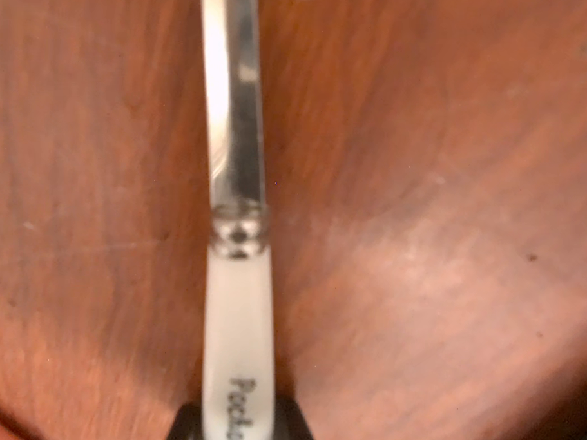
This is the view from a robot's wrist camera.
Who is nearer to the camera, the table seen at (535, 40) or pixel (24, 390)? The table seen at (535, 40) is closer.
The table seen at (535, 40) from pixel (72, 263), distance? Around 74 mm.
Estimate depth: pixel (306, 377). The depth is 90 mm.
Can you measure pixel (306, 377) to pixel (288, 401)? Looks like 8 mm.
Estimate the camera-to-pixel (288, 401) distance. That's 94 mm.
